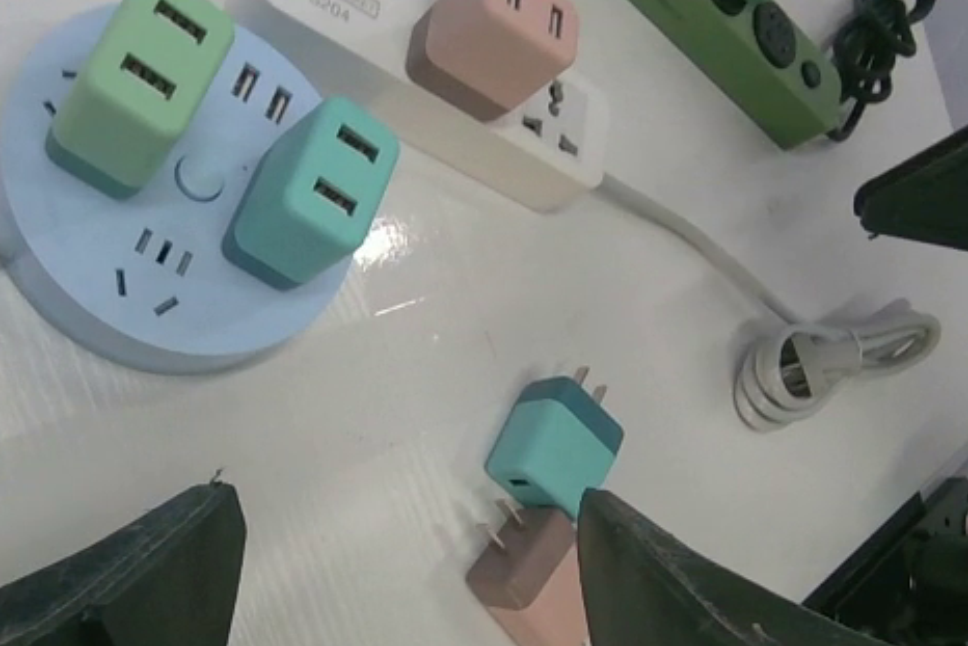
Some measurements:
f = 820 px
Operator: Is the pink plug at (497, 38)'s pixel column index in the image lower than the teal plug at (312, 198)'s?
Robot: no
Operator: With pixel x increasing to the right, is the image centre's x minus the teal plug at (312, 198)'s x-coordinate negative or positive?
Robot: positive
Operator: Zoomed in at the top of this image and scrolling down, which of the pink plug at (497, 38) or the teal plug at (312, 198) comes into view first?
Robot: the pink plug
